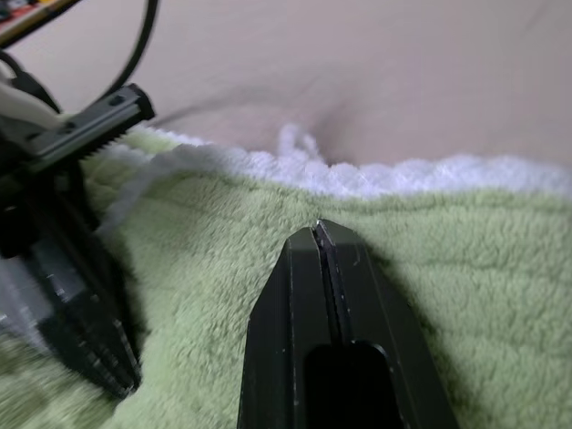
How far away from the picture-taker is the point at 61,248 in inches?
4.03

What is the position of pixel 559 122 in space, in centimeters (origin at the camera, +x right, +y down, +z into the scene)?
(8.3, -2.8, 10.9)

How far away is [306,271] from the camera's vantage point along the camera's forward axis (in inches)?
2.83

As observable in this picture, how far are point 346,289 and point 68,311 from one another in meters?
0.078

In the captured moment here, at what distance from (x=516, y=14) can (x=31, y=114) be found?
7.62 inches

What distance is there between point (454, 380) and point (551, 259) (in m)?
0.030

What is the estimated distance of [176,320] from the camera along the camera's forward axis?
0.094m

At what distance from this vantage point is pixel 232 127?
0.167 meters

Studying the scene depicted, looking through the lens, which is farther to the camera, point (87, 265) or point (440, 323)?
point (87, 265)

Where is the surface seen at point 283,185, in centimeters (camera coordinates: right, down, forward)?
(0.0, -0.8, 10.7)

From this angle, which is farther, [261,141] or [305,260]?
[261,141]

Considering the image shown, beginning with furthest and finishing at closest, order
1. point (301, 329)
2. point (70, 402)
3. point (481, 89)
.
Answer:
1. point (481, 89)
2. point (70, 402)
3. point (301, 329)

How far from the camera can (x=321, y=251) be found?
3.16 inches

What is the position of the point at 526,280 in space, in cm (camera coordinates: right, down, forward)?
(4.6, 1.3, 6.9)

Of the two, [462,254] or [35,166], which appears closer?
[462,254]

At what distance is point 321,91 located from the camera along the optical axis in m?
0.163

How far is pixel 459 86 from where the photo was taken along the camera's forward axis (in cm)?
13.4

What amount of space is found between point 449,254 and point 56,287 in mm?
102

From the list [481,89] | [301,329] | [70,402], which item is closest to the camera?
[301,329]

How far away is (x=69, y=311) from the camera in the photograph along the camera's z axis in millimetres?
98

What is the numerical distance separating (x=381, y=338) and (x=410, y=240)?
0.103 ft

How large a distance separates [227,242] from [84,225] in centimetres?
5.2

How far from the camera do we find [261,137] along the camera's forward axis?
0.153 metres
